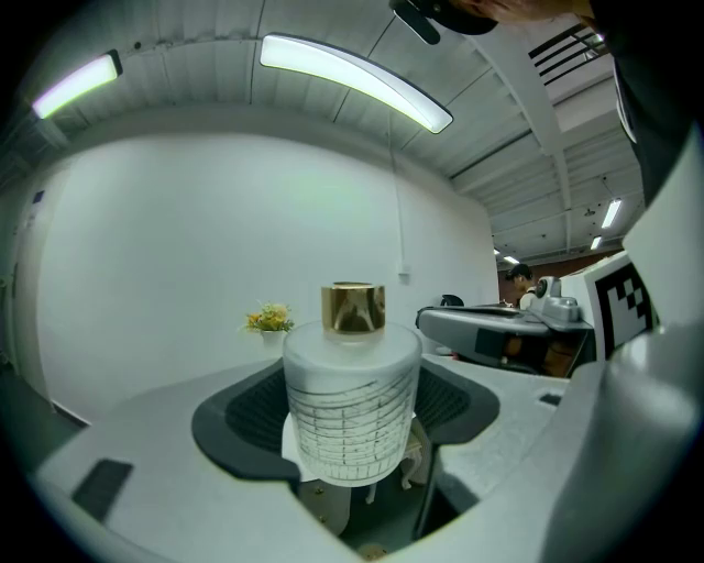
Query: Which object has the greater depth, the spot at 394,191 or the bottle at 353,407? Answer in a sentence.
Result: From the camera's viewpoint, the farther of the spot at 394,191 and the bottle at 353,407 is the spot at 394,191.
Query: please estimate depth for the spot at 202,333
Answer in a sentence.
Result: Measured from the camera, the spot at 202,333 is 615 mm away.
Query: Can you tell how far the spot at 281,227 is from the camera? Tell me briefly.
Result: The depth of the spot at 281,227 is 850 mm.
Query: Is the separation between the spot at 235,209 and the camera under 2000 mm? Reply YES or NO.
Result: YES
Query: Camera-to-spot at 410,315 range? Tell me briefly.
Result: The spot at 410,315 is at a depth of 1094 mm.
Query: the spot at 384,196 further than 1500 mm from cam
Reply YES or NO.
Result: NO
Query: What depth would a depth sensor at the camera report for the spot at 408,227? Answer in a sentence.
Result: The spot at 408,227 appears at a camera distance of 1224 mm.
